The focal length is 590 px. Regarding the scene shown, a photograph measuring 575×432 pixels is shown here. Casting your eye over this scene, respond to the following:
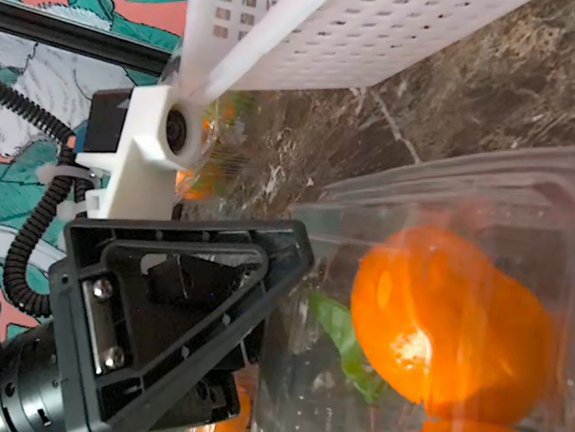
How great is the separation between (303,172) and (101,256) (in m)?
0.24

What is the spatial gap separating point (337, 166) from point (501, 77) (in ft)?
0.42

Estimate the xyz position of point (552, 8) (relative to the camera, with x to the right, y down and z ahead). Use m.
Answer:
(0.103, -0.076, 0.237)

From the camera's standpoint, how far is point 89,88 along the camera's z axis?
844 mm

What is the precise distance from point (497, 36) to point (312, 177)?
16.0 cm

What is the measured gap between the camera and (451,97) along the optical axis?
0.28 meters

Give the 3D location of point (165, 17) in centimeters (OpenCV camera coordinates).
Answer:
(-16.9, -25.3, 78.6)

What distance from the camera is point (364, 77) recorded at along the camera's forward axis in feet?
1.03

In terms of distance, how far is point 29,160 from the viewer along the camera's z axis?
791 millimetres

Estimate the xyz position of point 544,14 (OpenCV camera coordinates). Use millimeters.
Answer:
(101, -75, 240)

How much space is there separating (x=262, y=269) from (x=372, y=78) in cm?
17.9

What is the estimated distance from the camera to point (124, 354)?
6.86 inches

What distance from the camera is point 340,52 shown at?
267 mm

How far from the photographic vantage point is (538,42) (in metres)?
0.24

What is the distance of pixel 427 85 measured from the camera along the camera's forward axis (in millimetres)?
301

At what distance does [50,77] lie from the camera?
0.82 meters

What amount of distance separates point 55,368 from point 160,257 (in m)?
0.06
